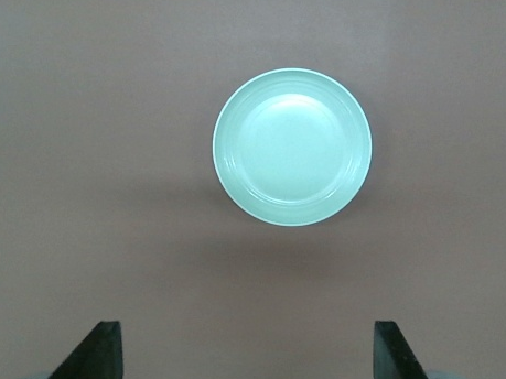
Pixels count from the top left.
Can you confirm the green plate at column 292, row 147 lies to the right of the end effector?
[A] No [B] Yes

[B]

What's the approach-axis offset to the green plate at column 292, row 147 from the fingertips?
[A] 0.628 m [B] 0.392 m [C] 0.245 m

[B]

